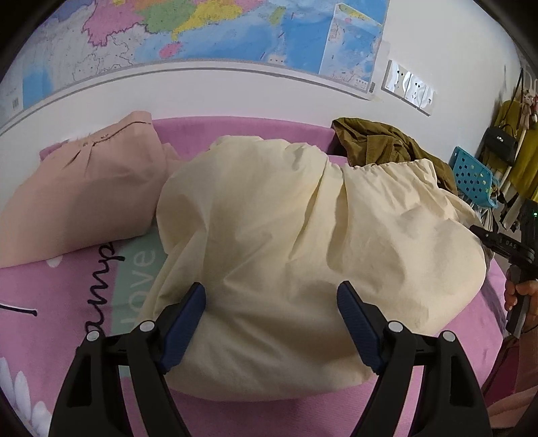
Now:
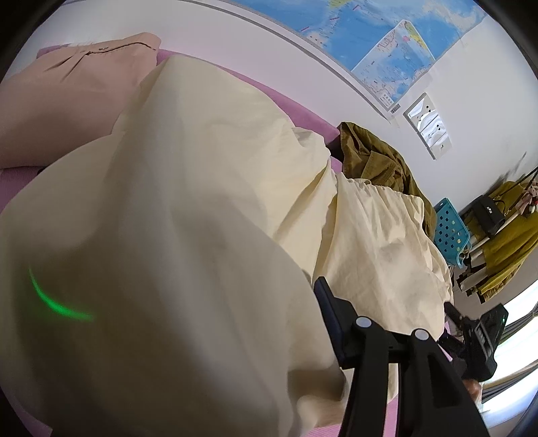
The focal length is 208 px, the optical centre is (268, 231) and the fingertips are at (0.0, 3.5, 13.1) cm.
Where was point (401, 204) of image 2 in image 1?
[408, 172]
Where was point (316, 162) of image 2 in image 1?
[314, 172]
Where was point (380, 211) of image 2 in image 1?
[390, 185]
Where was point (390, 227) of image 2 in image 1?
[404, 195]
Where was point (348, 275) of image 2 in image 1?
[371, 249]
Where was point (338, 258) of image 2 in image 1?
[358, 238]
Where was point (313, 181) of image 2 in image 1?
[316, 186]
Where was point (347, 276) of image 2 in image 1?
[370, 250]
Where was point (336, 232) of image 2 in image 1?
[350, 216]
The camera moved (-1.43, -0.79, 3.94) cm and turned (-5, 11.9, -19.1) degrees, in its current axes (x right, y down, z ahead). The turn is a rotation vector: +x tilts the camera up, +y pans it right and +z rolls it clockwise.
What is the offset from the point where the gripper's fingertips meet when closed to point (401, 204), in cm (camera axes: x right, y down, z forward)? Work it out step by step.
Match in image 1: (408, 172)
Lens distortion: too large to triangulate
Depth ~ 27.5 cm
Right of the camera ~ 20.9 cm
Down from the camera ~ -4.2 cm
From the fingertips = (right, down, depth) - fingertips = (20.9, -4.2, 27.5) - (0.0, 3.5, 13.1) = (20.9, -7.7, 14.4) cm
Would closing now pinch that exact spot? no
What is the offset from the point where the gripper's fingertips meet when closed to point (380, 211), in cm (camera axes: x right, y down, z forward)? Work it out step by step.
Match in image 1: (390, 185)
Lens distortion: too large to triangulate
Depth ~ 24.3 cm
Right of the camera ~ 14.7 cm
Down from the camera ~ -2.6 cm
From the fingertips = (right, down, depth) - fingertips = (14.7, -2.6, 24.3) - (0.0, 3.5, 13.1) = (14.7, -6.1, 11.2) cm
Would closing now pinch that exact spot? no
